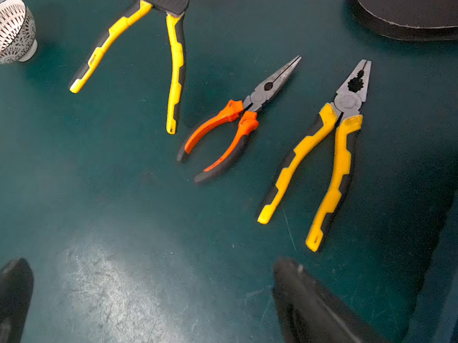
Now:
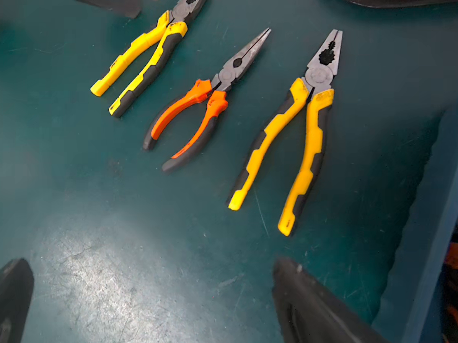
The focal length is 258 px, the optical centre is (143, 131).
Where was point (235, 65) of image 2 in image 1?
[266, 89]
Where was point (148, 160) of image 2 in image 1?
[180, 172]
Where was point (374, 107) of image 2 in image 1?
[402, 134]
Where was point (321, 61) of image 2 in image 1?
[350, 88]
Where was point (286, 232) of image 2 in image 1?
[313, 248]
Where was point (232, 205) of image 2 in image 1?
[260, 219]
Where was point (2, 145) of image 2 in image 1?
[44, 151]
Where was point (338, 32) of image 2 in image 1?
[367, 62]
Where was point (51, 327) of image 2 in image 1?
[83, 322]
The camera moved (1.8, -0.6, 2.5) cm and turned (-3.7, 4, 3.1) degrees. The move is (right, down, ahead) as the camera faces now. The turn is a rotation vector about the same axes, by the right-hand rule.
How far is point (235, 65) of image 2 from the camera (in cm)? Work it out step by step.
Same point in image 1: (266, 89)
Lens distortion: small, but non-square pixels can throw off triangulation
Depth ≈ 26.5 cm
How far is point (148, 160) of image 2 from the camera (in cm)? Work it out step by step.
Same point in image 1: (180, 172)
Lens distortion: small
With the camera's turn undone = (180, 172) rotated by (3.7, -4, -3.1) degrees = (163, 153)
Shift in x = 163 - 148 = 15 px
Pixels from centre = 163 - 143 = 20 px
Depth = (focal length · move right - pixels from centre · move ahead) / shift = (258 · 1.8 - 20 · 2.5) / 15 = (464.4 - 50) / 15 = 414.4 / 15 = 27.6 cm
